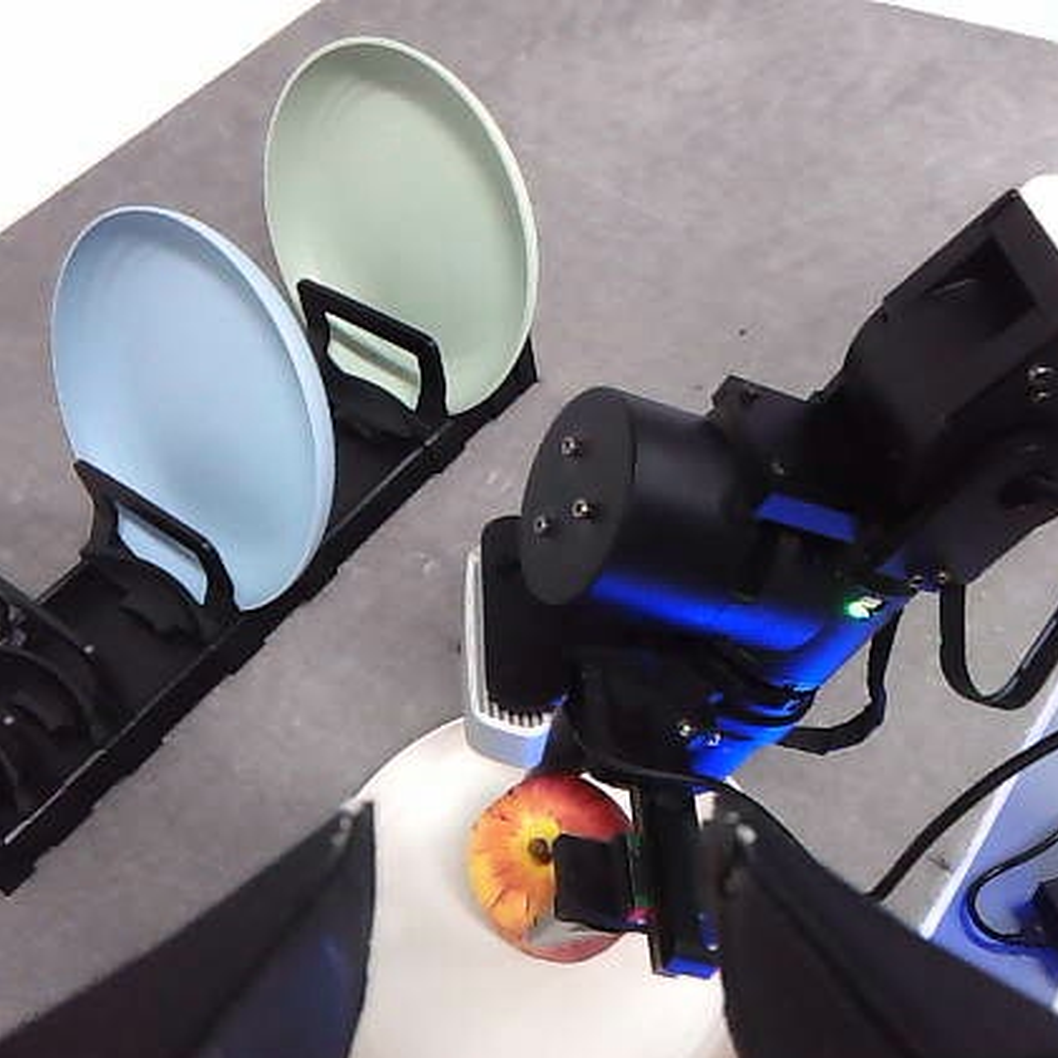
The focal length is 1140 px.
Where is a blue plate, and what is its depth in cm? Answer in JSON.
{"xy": [182, 364], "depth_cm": 57.0}
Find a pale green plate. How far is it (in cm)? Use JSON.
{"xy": [396, 195], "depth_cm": 63.5}
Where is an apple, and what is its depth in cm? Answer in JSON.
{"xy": [507, 855], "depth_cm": 45.3}
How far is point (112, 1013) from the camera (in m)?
0.09
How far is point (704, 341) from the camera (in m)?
0.70
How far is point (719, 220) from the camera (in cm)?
76.7
